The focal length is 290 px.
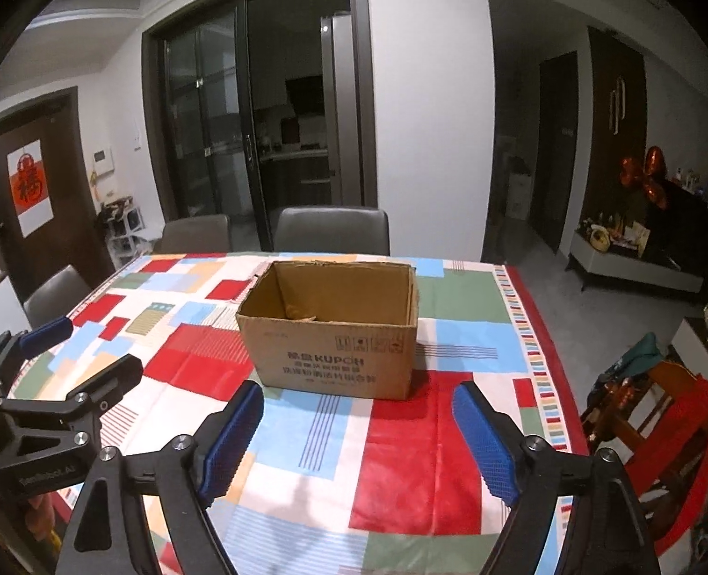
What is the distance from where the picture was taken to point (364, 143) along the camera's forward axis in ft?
4.40

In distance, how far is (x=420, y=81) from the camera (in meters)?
1.10

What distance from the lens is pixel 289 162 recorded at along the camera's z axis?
11.012 ft

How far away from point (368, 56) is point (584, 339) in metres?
2.05

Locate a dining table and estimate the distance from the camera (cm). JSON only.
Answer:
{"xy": [471, 280], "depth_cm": 68.2}

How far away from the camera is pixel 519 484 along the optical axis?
58 mm

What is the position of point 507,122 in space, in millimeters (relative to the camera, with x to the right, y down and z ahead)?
(1831, -2027, 2705)

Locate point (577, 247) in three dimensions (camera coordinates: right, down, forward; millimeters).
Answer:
(1899, -375, 1900)

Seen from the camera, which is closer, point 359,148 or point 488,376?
point 488,376

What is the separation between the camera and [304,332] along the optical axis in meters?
0.35

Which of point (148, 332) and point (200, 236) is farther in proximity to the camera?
point (200, 236)

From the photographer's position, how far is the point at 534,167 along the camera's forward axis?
2.80 meters

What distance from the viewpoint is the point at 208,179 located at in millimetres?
1712

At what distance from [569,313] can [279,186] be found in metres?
3.49

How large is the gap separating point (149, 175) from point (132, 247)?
56.6 centimetres

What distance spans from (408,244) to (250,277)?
105.6 centimetres

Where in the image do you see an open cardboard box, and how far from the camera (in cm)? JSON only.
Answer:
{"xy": [328, 350], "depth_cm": 35.9}

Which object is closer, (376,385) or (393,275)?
(376,385)

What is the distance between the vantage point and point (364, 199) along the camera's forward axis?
1.54 m
